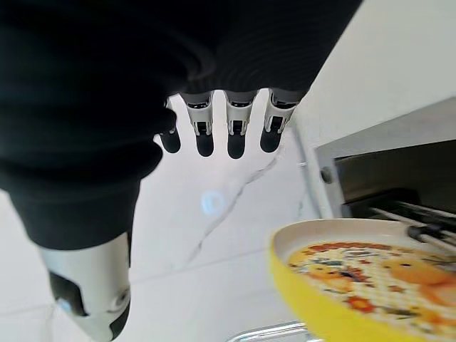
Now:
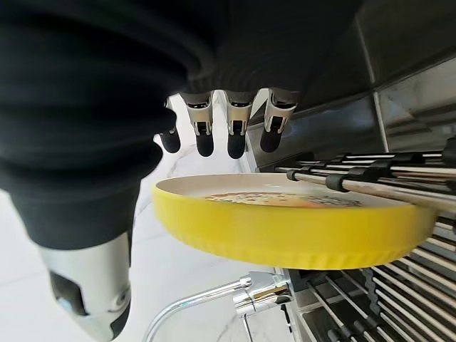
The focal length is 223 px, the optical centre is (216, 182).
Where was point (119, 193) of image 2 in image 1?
on the gripper
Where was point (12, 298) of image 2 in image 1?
hidden
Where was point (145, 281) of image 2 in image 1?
[206, 304]
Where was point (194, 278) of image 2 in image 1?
[254, 308]
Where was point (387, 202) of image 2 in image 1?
out of view
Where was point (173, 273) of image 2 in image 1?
[233, 301]
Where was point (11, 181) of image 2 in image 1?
on the gripper
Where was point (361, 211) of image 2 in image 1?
out of view
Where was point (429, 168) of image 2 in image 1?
out of view
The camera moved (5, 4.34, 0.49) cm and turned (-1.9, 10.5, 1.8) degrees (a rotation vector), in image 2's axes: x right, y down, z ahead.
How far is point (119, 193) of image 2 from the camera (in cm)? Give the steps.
In image 1: it moves with the camera, so can't triangulate
Depth ≈ 6.3 cm
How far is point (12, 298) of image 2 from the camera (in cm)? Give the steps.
In image 1: hidden, so can't triangulate
Depth ≈ 46.0 cm
